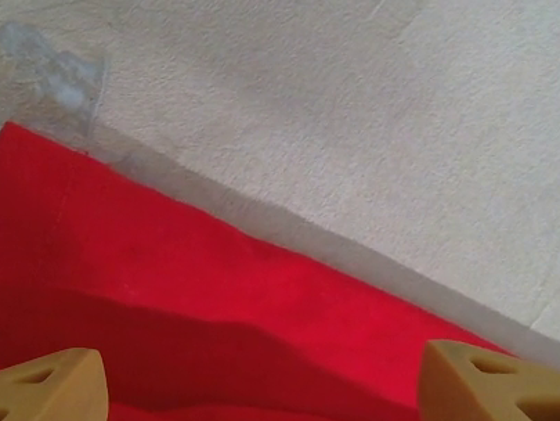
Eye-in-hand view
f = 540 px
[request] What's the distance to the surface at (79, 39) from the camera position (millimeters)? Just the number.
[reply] 104
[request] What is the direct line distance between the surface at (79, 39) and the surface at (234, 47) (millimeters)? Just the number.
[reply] 33
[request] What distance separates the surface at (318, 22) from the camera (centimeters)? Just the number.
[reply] 12.3
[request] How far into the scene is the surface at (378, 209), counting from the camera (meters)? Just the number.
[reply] 0.144
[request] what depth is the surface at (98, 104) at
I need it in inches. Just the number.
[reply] 4.3
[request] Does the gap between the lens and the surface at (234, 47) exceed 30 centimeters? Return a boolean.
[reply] False
